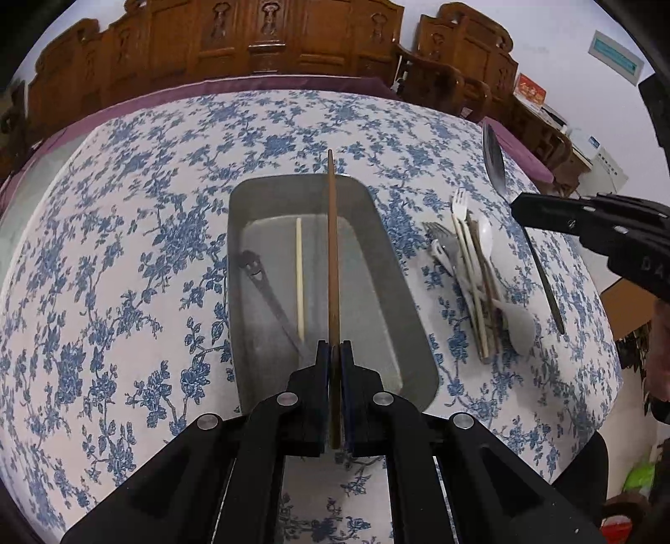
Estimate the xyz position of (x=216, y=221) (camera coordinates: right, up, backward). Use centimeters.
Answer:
(-12.4, 6.6, -24.3)

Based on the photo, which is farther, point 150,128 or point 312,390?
point 150,128

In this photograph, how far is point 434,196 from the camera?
1.074 ft

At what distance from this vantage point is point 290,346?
195 mm

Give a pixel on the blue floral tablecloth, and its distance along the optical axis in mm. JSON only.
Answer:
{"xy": [124, 250], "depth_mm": 207}

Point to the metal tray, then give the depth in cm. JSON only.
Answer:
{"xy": [390, 268], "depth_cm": 20.1}

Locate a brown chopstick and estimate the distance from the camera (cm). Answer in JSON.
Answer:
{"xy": [333, 260], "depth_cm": 15.1}

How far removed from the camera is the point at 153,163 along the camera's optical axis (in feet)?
0.914

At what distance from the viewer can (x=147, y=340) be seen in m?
0.173

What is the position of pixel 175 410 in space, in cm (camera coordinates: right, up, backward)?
(-12.2, -9.6, -15.3)

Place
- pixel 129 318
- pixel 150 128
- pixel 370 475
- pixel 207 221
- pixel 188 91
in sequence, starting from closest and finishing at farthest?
1. pixel 370 475
2. pixel 129 318
3. pixel 207 221
4. pixel 150 128
5. pixel 188 91

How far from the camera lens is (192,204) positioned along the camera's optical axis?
25.0 centimetres

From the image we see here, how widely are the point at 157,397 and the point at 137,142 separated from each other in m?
0.427

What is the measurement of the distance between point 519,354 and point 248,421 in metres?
0.284

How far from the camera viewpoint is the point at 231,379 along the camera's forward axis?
0.176 meters

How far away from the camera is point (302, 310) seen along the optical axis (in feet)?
0.688

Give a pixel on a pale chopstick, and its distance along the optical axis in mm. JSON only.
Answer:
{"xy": [298, 275], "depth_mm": 225}

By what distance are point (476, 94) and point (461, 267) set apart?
79.1 cm

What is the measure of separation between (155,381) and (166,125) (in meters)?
0.449

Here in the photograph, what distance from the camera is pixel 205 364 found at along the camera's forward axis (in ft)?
0.577

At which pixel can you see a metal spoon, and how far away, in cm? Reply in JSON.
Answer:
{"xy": [268, 293], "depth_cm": 21.3}

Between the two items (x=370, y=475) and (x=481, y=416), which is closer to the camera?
(x=370, y=475)
